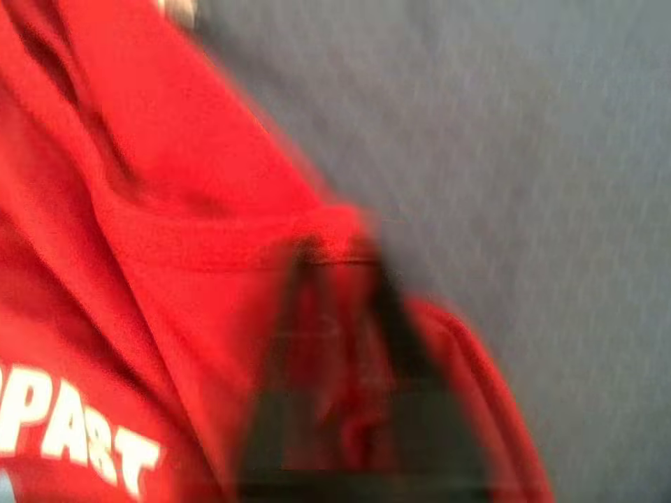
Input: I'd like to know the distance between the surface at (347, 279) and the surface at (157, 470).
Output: From the surface at (347, 279) to the surface at (157, 470) it is 0.072 m.
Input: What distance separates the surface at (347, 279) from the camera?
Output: The estimated depth of the surface at (347, 279) from the camera is 0.121 m.
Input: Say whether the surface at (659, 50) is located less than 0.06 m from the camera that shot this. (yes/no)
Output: no
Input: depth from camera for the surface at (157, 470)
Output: From the lens, the surface at (157, 470) is about 0.116 m away.
